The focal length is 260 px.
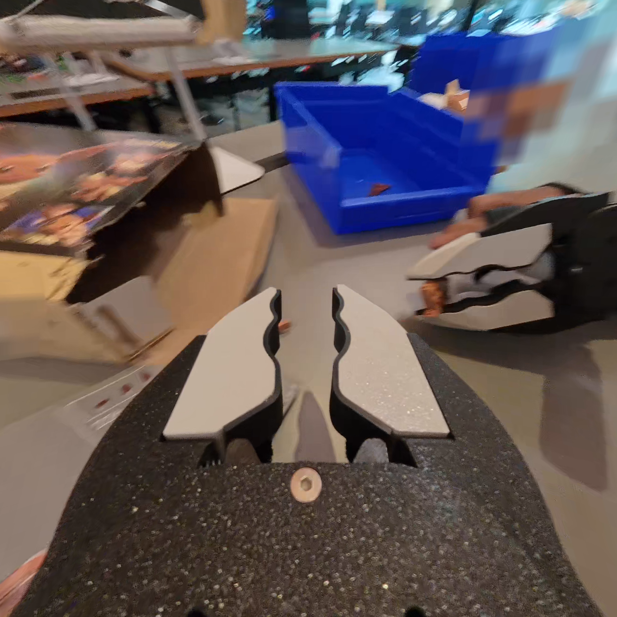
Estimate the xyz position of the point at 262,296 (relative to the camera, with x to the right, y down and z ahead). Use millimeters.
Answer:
(-21, -6, 117)

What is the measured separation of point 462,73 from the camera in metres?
0.726

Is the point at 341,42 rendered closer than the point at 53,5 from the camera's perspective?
No

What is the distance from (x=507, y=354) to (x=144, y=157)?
40.2 centimetres

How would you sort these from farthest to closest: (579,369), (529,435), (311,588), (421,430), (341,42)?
(341,42) → (579,369) → (529,435) → (421,430) → (311,588)

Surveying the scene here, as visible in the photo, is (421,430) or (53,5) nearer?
(421,430)

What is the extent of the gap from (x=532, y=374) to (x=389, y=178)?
1.179ft

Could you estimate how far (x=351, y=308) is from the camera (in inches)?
4.25

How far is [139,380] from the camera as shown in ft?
0.633

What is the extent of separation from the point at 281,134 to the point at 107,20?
32.3cm

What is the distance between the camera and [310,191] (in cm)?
38.6

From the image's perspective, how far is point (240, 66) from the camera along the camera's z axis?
1.456m

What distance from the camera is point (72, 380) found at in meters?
0.196

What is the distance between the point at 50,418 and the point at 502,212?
13.93 inches

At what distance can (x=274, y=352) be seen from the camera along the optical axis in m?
0.106

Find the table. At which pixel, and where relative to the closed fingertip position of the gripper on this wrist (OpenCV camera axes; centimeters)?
(350, 267), offset (4.9, -3.8, 15.2)

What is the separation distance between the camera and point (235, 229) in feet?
1.052

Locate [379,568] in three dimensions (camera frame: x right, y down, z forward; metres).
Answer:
(0.011, 0.040, 0.040)
